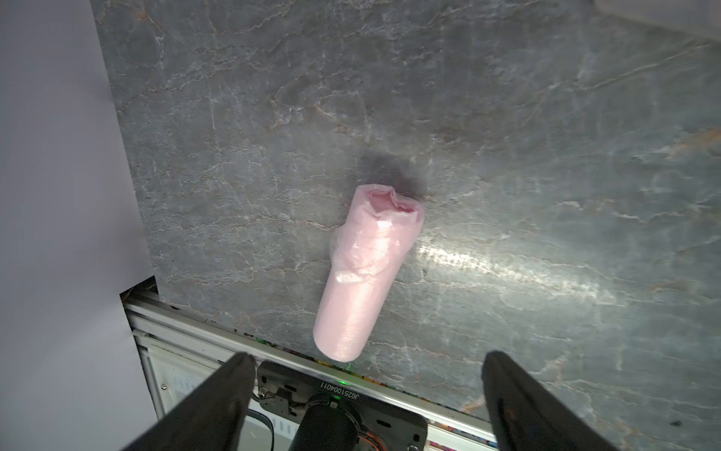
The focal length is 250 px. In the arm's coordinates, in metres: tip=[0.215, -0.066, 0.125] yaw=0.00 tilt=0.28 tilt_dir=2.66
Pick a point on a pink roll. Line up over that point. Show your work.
Pink roll: at (379, 232)
Where the gripper would land: (391, 265)
Error right in the picture ~ -0.008 m
Error up in the picture ~ 0.023 m
Picture right, in the arm's axes = (cos(yaw), sin(yaw)) = (cos(0.00), sin(0.00)) = (1.000, 0.000)
Picture up, in the arm's axes = (-sin(yaw), cos(yaw)) = (0.000, 1.000)
Move = error right * picture right + error up * picture up = -0.008 * (1.000, 0.000) + 0.023 * (0.000, 1.000) = (-0.008, 0.023) m
Goal = tip + move = (0.215, -0.066) + (-0.008, 0.023) = (0.207, -0.043) m
Length of the move = sqrt((-0.008)**2 + 0.023**2) = 0.024 m
Lined up before moving (within 0.02 m)? 0.024 >= 0.02, so no
